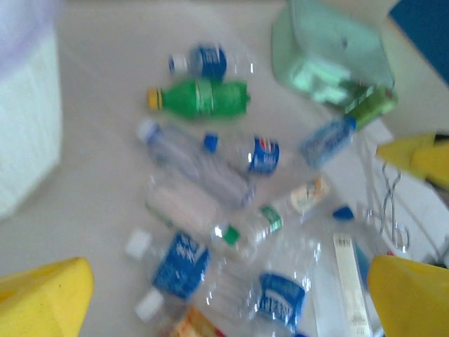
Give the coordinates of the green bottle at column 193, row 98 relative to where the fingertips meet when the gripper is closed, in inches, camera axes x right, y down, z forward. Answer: (-1.9, -5.4, 12.5)
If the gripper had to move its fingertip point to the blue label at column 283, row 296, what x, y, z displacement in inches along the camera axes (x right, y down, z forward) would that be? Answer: (2.6, 4.6, 9.1)
